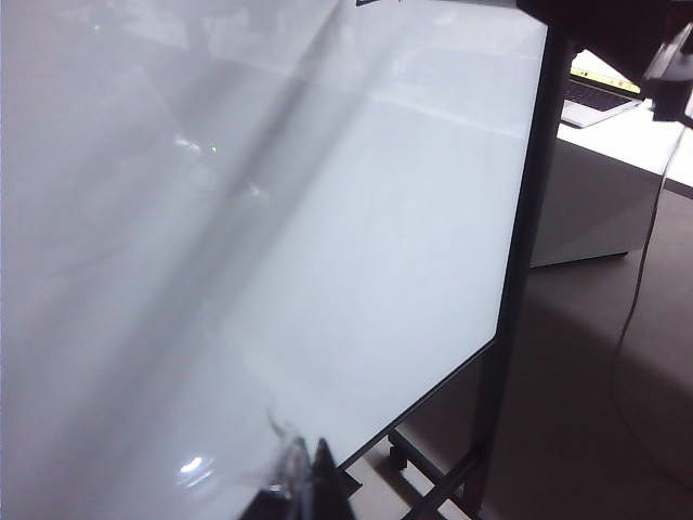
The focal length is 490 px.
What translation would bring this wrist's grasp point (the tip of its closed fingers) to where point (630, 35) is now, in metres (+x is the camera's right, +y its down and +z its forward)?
(0.133, -0.140, 0.128)

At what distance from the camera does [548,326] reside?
168.1 centimetres

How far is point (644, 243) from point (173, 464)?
199.0 cm

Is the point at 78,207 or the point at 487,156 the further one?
the point at 487,156

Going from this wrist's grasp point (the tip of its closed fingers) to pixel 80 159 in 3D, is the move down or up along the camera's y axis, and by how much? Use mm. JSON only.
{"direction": "up", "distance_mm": 91}

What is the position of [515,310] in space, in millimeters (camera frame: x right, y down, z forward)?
(241, 74, 740)

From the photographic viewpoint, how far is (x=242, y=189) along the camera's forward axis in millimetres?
333

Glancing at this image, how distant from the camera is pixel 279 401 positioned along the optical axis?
1.523 ft

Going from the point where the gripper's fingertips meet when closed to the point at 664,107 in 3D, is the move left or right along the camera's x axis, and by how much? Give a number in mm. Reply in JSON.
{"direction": "right", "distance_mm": 121}

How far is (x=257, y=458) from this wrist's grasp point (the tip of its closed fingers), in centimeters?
42.3

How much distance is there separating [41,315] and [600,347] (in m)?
1.650

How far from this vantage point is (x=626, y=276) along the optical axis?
1.846 m

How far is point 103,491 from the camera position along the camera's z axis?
14.44 inches

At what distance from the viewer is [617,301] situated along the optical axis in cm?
174.9

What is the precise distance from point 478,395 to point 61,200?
77.8cm

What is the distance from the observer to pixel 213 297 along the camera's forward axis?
356 millimetres

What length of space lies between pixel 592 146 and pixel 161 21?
3.312ft

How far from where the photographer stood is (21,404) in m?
0.294

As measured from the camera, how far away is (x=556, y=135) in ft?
1.891

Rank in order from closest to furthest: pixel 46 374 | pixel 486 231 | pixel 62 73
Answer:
pixel 62 73, pixel 46 374, pixel 486 231

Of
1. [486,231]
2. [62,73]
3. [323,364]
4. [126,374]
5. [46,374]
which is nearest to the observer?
[62,73]

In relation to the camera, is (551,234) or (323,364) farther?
(551,234)

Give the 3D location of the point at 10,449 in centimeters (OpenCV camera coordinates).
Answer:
(-21.2, 11.5, 30.1)

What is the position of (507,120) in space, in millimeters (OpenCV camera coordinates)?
(160, -148, 521)

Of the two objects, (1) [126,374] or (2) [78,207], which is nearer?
(2) [78,207]

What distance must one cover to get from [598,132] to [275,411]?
984 millimetres

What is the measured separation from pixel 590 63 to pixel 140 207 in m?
1.317
